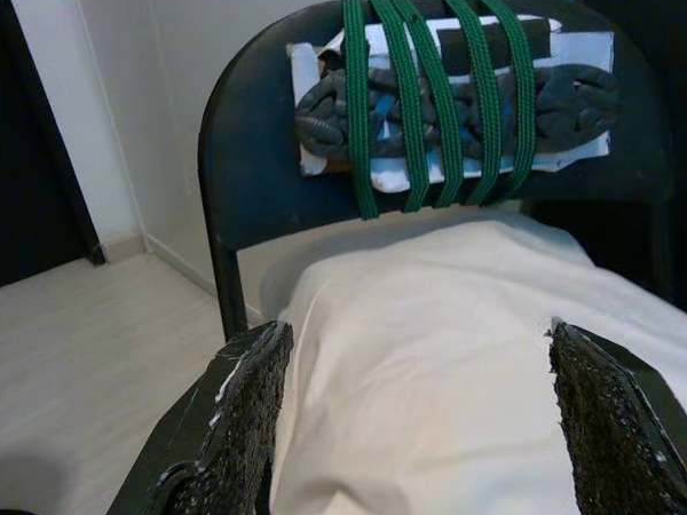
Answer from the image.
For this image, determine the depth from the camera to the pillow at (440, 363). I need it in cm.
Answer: ~27 centimetres
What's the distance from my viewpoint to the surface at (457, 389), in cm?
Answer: ~25 centimetres
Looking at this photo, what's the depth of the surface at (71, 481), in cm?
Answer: ~85 centimetres
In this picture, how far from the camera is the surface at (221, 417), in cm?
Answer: ~7 centimetres
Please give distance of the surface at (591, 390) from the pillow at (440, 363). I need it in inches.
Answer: ~7 inches
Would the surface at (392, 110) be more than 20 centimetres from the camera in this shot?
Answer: yes
